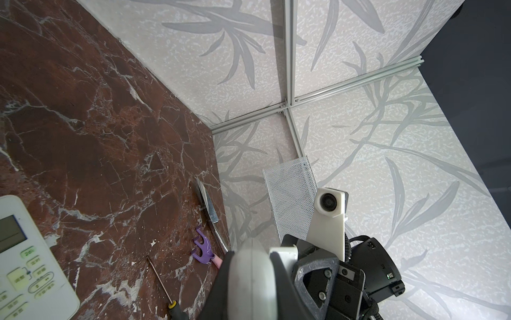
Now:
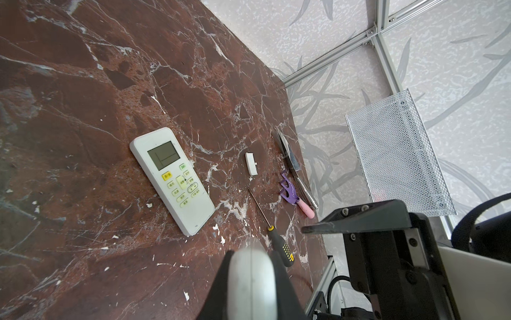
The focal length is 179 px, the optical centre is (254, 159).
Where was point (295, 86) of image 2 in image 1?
[222, 135]
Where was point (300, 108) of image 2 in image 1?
[225, 155]
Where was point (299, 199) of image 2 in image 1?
[214, 256]
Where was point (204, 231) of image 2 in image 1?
out of view
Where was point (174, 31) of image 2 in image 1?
[67, 66]
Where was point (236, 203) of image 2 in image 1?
[124, 282]
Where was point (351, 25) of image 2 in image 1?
[269, 97]
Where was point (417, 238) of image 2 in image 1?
moved
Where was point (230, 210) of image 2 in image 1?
[111, 296]
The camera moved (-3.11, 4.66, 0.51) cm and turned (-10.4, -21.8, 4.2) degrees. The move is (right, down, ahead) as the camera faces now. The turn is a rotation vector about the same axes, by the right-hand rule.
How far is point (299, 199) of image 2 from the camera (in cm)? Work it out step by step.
Same point in image 1: (214, 256)
Lens distortion: small, but non-square pixels can throw off triangulation
Depth by eye: about 55.4 cm
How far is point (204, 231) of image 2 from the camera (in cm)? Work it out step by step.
Same point in image 1: out of view, so can't triangulate
Depth by eye: about 26.4 cm
